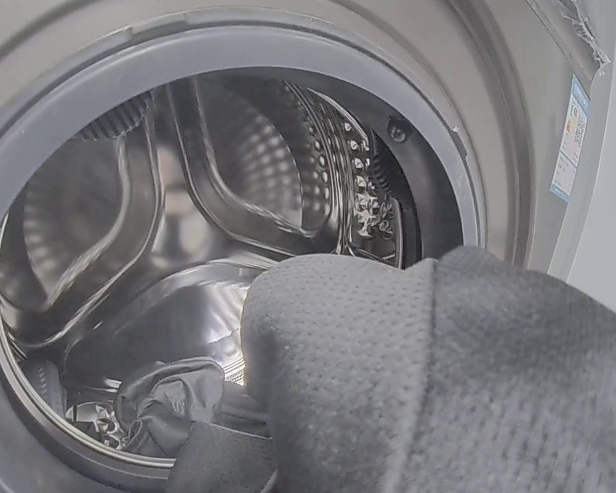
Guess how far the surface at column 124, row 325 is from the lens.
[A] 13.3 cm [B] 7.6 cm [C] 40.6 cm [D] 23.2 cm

[C] 40.6 cm

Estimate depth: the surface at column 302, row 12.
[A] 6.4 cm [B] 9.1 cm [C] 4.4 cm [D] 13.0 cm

[D] 13.0 cm

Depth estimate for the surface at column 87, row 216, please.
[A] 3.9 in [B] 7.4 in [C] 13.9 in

[C] 13.9 in

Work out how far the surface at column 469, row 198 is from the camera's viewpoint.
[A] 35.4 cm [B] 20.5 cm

[B] 20.5 cm

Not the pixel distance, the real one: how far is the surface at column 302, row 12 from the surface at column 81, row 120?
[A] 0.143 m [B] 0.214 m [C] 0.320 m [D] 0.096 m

[D] 0.096 m

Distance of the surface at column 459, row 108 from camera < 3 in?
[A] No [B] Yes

[A] No

